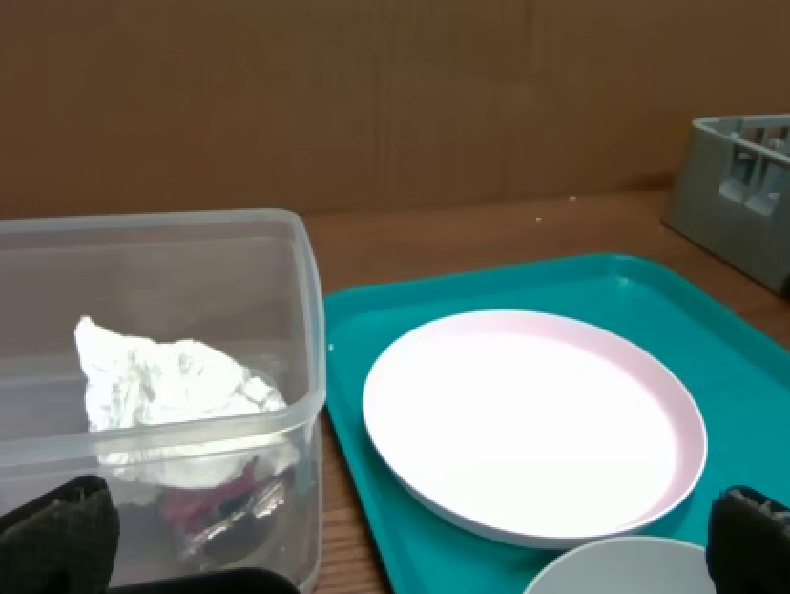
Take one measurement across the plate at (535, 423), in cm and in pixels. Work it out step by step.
Physical span ≈ 18.2 cm
Edge pixels: (365, 390), (702, 468)
Span in pixels = sqrt((702 - 365)^2 + (468 - 390)^2) = 346 px
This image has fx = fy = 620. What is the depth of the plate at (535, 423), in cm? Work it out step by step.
Distance from the camera = focal length * physical span / span in pixels = 620 * 18.2 / 346 = 32.6 cm
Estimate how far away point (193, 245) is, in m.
0.350
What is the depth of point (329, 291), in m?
0.489
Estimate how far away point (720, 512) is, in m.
0.093
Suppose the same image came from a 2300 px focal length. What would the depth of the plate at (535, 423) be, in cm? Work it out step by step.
Distance from the camera = focal length * physical span / span in pixels = 2300 * 18.2 / 346 = 121.0 cm
